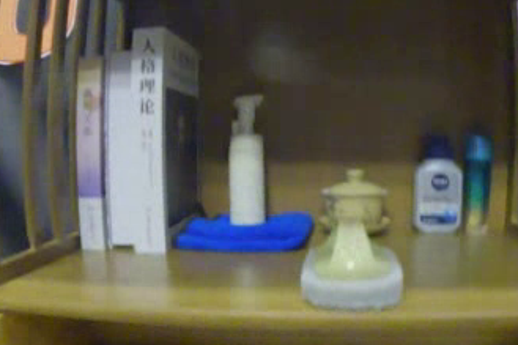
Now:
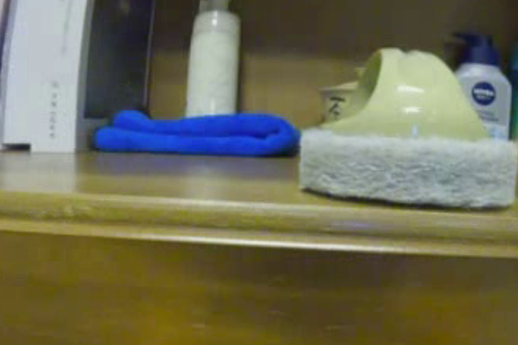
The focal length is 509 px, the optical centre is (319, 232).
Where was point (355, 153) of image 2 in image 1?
[322, 288]
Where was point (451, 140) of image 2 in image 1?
[366, 281]
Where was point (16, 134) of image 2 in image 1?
[122, 239]
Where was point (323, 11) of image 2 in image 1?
[323, 125]
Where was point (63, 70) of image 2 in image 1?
[153, 197]
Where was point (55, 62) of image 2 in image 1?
[146, 192]
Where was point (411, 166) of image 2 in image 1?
[346, 294]
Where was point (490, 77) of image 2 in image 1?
[445, 169]
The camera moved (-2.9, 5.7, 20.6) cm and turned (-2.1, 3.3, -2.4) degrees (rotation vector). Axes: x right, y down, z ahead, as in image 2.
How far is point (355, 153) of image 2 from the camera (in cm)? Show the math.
Match in image 1: (322, 288)
Lens distortion: too large to triangulate
Estimated depth ~ 14.5 cm
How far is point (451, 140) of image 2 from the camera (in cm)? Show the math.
Match in image 1: (366, 281)
Lens distortion: too large to triangulate
Estimated depth ~ 14.1 cm
